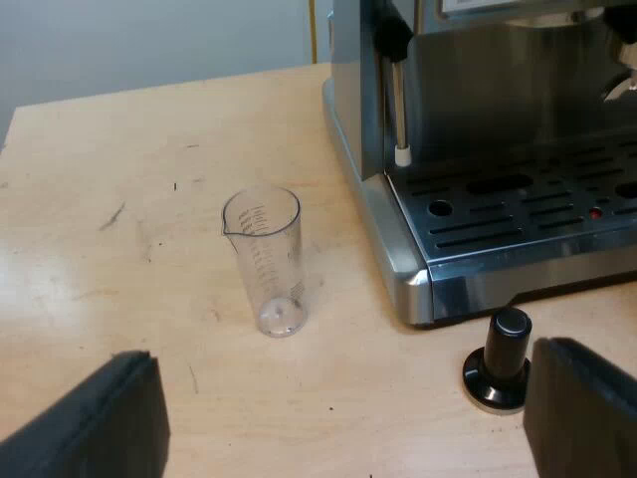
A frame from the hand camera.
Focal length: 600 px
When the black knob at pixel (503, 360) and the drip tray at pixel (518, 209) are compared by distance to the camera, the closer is the black knob.
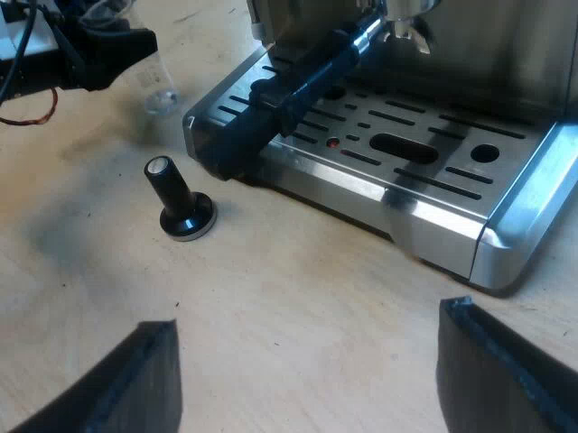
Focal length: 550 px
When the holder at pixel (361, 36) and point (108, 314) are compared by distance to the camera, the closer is the holder at pixel (361, 36).
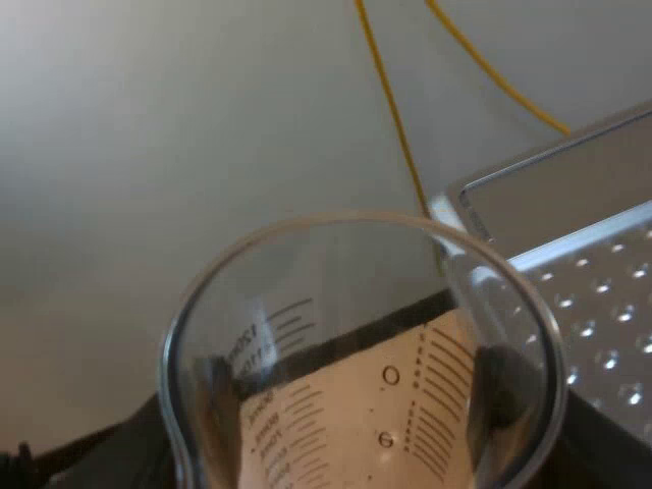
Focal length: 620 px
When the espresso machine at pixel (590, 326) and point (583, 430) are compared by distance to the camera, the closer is point (583, 430).
